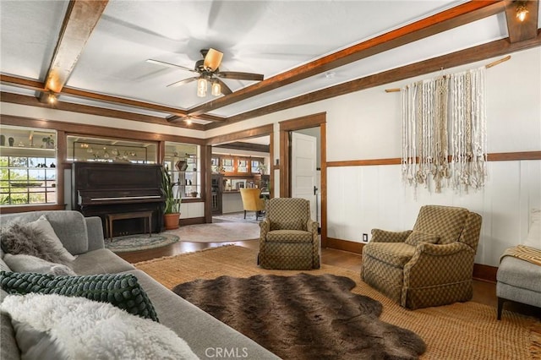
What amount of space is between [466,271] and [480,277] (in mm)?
857

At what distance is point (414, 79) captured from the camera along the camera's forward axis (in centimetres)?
365

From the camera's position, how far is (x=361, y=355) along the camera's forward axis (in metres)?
1.69

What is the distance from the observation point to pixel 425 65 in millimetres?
3508

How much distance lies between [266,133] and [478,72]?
3.63 m

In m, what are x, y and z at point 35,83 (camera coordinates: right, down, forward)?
(-3.64, -1.50, 4.25)

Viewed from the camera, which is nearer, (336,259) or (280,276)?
(280,276)

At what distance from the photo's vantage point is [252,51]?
3279 millimetres

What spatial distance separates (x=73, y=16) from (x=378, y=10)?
8.90 ft

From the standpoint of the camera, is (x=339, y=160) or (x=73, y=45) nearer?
(x=73, y=45)

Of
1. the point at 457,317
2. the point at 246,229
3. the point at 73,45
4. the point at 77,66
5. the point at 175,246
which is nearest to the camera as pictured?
the point at 457,317

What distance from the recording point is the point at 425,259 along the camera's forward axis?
2.37m

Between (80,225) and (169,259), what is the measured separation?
1.54 meters

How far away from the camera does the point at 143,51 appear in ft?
10.8

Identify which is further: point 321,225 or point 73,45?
point 321,225

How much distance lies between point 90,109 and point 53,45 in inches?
109

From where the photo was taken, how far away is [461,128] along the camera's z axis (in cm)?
320

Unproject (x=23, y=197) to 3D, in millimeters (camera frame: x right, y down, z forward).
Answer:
(-4647, 326, 5145)

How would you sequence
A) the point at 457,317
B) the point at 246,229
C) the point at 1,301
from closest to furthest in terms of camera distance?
the point at 1,301, the point at 457,317, the point at 246,229

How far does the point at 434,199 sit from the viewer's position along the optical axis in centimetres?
344

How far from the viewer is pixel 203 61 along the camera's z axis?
3242mm

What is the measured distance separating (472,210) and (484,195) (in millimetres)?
215

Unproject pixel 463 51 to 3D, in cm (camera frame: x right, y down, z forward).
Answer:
(226, -151, 321)
